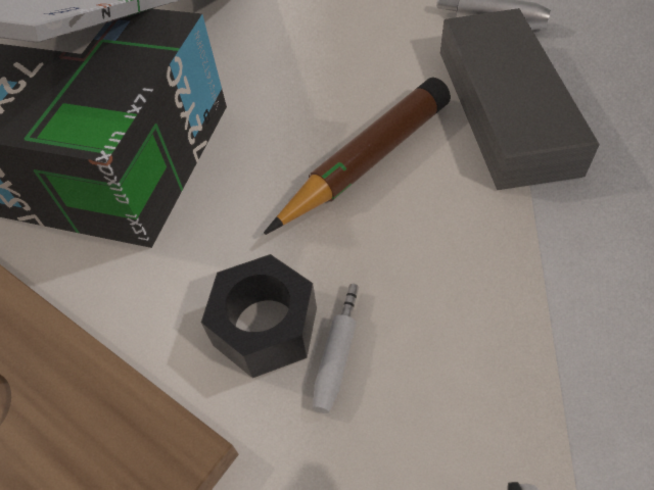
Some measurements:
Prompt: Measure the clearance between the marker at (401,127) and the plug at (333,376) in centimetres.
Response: about 3cm

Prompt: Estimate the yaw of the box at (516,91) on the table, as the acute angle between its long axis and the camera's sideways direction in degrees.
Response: about 82 deg

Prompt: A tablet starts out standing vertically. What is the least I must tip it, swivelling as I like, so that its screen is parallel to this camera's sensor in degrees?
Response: about 55 deg

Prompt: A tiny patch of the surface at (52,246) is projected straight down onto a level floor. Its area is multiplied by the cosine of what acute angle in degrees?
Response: about 0 deg

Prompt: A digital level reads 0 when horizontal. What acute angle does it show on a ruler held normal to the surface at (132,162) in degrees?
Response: about 0 deg

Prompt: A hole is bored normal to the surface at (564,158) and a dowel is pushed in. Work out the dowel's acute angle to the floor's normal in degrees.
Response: about 90 deg

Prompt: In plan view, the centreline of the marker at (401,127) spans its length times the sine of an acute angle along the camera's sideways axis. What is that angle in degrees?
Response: about 49 deg

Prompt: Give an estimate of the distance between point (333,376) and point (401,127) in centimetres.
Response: about 11cm

